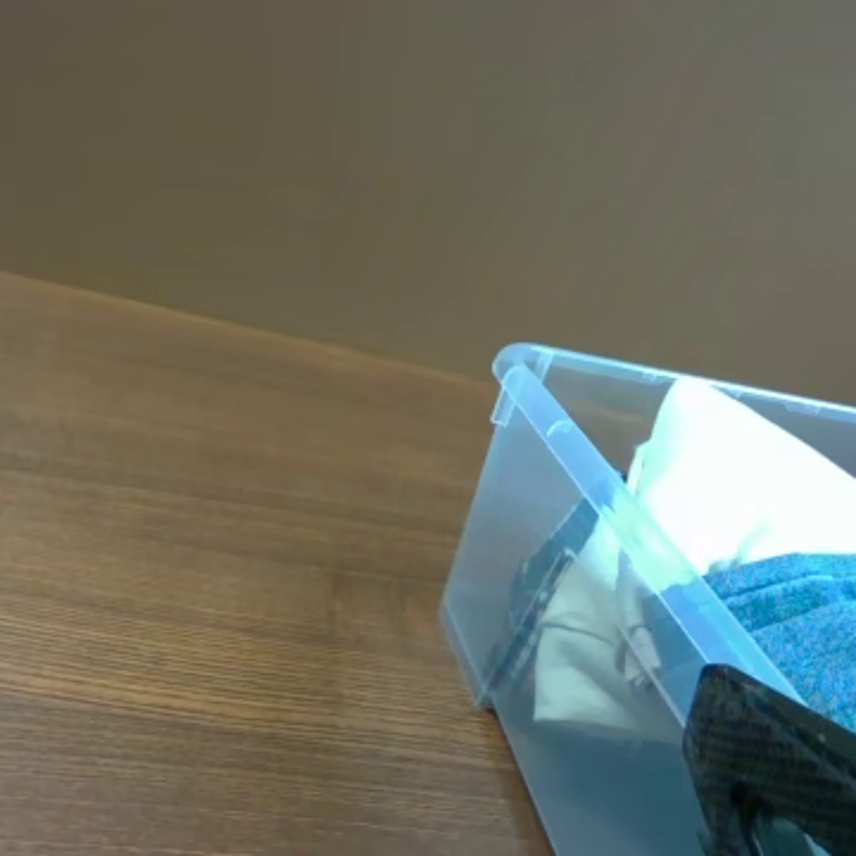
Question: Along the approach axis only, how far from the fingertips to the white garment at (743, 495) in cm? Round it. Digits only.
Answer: 17

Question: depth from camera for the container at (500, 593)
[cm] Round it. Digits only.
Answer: 32

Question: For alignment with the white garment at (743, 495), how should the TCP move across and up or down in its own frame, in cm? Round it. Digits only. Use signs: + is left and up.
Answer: [-15, -7]

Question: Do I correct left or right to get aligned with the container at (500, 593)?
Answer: right

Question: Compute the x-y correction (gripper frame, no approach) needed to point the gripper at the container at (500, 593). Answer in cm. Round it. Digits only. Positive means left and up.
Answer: [-8, -13]

